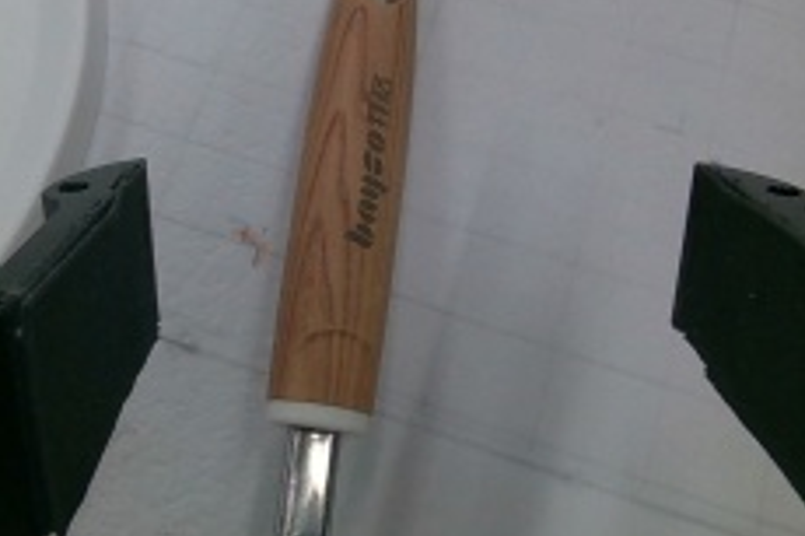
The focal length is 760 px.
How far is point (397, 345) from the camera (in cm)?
16.7
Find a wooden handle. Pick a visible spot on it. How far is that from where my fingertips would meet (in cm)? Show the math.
Where the fingertips would meet: at (408, 222), depth ≈ 11.4 cm
Wooden handle: at (351, 176), depth ≈ 15.7 cm
Ahead = object depth - fingertip depth = 15.7 - 11.4 = 4.3 cm
Right of the fingertips ≈ -0.8 cm
Down from the fingertips ≈ -0.6 cm
Distance = √(ahead² + right² + down²) = √(4.3² + (-0.8)² + (-0.6)²) = 4.4 cm
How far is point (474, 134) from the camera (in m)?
0.18
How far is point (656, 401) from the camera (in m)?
0.16
